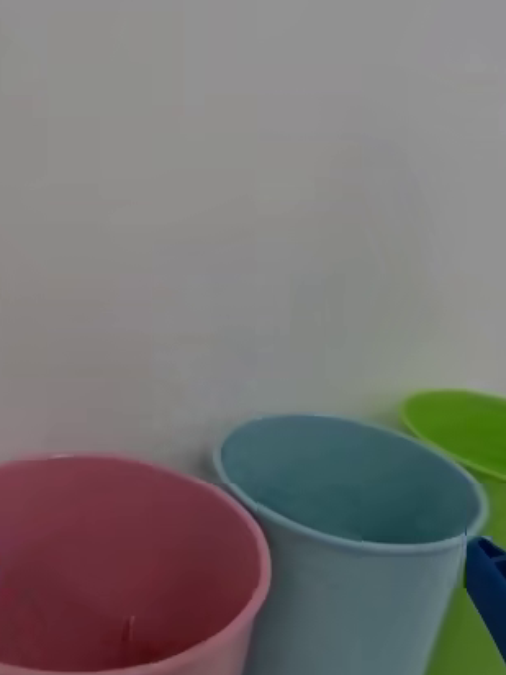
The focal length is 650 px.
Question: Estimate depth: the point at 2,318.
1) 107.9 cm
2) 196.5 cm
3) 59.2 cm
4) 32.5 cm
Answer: 4

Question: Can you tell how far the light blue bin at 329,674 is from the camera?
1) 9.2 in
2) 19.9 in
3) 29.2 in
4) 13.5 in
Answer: 4

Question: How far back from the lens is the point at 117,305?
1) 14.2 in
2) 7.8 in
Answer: 1

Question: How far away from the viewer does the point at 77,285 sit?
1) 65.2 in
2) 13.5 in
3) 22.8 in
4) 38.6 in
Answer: 2

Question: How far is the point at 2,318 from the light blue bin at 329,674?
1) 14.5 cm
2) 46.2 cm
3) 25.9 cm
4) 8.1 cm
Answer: 3

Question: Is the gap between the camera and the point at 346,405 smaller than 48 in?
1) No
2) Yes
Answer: 2

